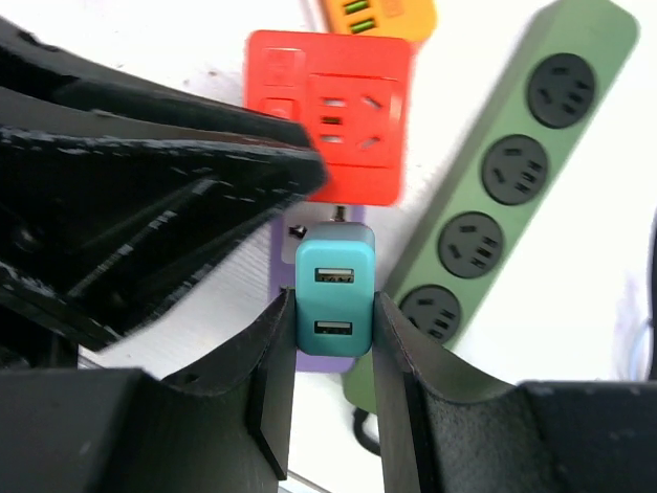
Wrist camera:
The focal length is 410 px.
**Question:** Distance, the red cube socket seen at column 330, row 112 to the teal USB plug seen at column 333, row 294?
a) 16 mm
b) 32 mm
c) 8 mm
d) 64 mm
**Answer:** d

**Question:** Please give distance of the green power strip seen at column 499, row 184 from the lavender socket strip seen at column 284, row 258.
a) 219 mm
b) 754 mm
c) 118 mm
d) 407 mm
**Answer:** c

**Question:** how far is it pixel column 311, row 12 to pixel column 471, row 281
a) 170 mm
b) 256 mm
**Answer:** a

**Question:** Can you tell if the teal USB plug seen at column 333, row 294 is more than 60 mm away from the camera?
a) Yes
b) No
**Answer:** a

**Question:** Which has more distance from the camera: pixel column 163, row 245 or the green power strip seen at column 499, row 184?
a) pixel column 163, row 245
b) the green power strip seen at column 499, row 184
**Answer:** b

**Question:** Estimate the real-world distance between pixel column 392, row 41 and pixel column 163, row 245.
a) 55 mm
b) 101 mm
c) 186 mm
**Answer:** b

